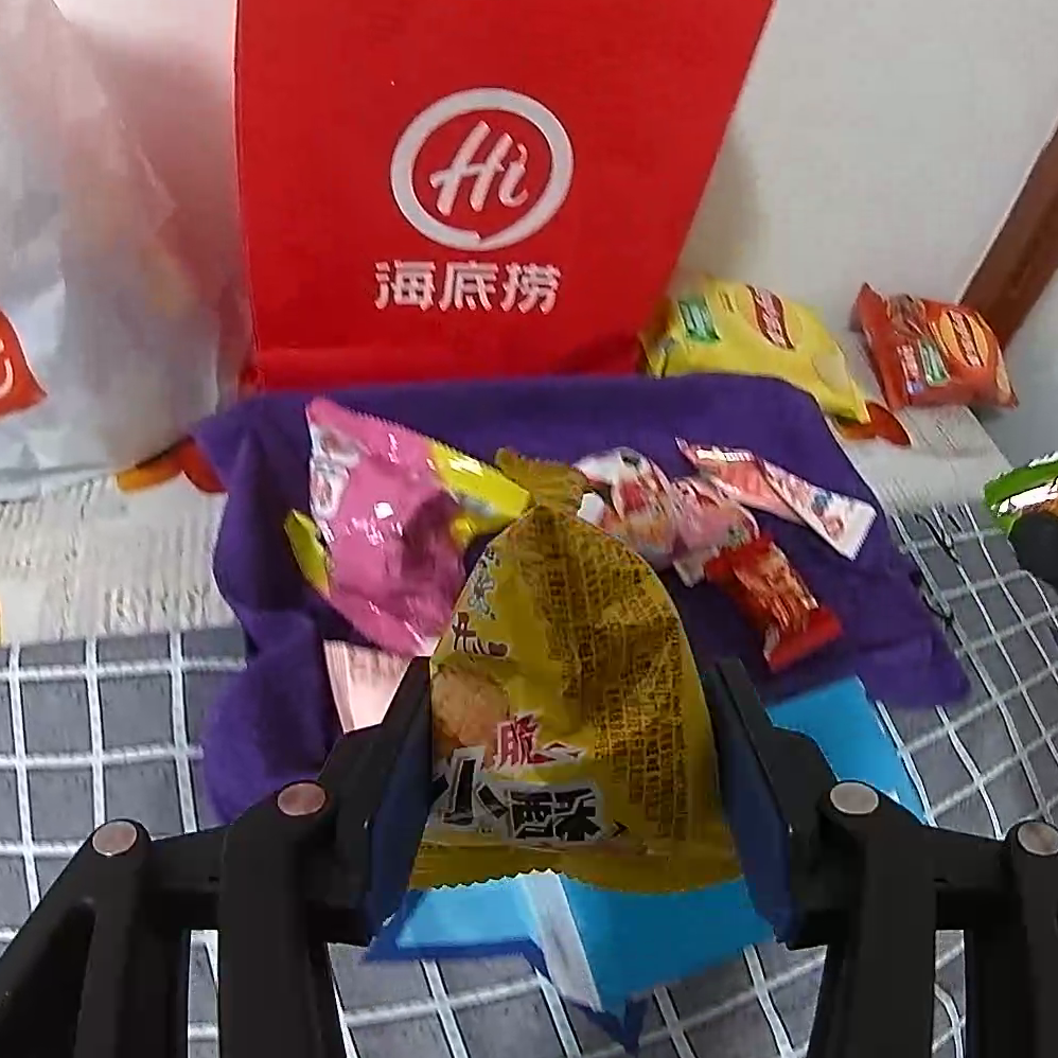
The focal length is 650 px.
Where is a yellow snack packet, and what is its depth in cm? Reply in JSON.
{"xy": [571, 722], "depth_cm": 9.2}
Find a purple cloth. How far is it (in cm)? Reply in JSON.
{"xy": [270, 736], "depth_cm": 21.2}
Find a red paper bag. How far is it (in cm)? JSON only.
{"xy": [482, 123], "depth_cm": 24.9}
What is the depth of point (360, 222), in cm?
27.3
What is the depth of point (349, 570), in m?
0.245
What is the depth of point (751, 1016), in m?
0.206
